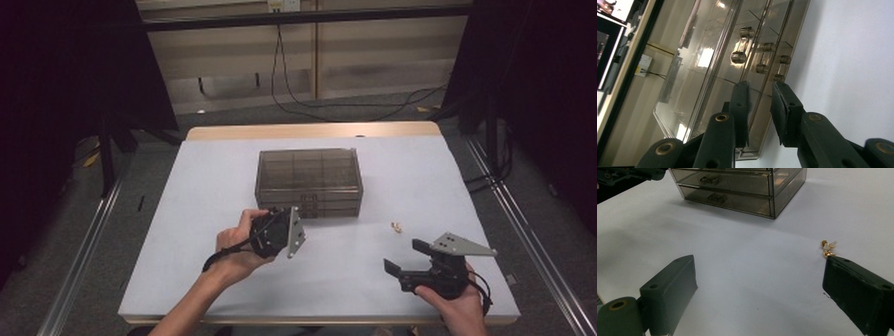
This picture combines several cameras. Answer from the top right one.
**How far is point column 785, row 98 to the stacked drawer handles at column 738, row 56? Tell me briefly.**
Straight line: 0.076 metres.

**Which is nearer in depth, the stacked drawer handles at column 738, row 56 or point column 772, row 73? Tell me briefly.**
The stacked drawer handles at column 738, row 56.

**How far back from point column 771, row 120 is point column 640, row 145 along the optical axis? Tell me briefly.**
by 0.986 metres

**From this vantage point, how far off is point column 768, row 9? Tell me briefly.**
Close to 0.161 metres.

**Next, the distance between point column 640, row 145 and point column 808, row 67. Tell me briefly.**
roughly 1.441 metres

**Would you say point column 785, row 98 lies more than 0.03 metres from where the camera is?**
Yes

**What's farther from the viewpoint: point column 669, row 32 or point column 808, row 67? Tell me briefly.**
Looks like point column 669, row 32.

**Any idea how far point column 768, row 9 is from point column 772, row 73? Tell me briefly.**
0.072 metres or so.

